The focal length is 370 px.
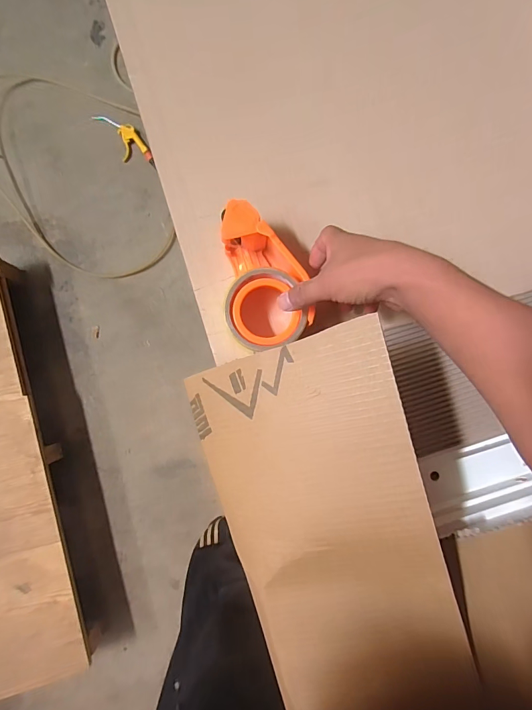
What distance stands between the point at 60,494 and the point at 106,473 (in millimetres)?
141

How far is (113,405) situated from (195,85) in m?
0.93

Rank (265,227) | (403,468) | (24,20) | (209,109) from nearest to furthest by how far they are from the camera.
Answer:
(403,468) < (265,227) < (209,109) < (24,20)

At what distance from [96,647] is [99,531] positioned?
1.029ft

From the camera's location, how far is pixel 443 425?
1.403 ft

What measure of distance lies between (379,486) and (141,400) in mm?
1017

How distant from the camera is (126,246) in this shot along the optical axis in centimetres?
122.7

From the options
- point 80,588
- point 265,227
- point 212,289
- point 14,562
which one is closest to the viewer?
point 265,227

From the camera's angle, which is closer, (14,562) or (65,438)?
(14,562)

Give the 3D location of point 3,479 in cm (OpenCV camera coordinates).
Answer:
(-71.8, 33.9, 101.8)

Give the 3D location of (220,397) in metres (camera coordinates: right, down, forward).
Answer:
(-0.046, 0.042, 0.371)

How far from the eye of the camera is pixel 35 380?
1139mm

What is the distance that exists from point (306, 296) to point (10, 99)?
1.44 metres

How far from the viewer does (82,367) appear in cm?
116.4

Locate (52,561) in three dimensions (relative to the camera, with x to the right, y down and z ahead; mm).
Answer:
(-562, 543, 983)

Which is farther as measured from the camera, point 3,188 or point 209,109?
point 3,188

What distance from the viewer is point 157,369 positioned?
3.977ft

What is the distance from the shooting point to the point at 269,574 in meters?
0.34

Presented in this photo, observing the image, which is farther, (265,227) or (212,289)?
(212,289)

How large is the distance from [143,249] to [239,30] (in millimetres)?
810

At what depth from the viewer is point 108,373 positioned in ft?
3.86

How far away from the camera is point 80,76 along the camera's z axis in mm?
1227

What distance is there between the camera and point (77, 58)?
1230 mm
